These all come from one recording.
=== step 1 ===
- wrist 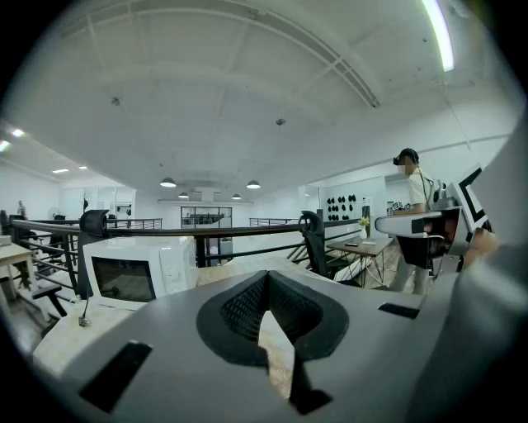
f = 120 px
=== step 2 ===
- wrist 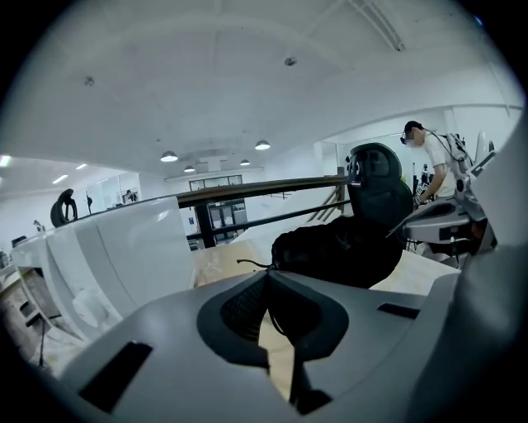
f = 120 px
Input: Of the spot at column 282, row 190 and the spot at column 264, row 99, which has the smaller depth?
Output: the spot at column 282, row 190
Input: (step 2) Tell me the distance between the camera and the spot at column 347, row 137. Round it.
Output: 3.3 m
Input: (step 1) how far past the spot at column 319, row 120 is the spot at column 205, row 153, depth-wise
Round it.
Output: 1.0 m
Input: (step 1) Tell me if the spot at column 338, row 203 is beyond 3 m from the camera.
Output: yes
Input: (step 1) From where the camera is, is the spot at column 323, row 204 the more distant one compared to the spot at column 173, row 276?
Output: yes
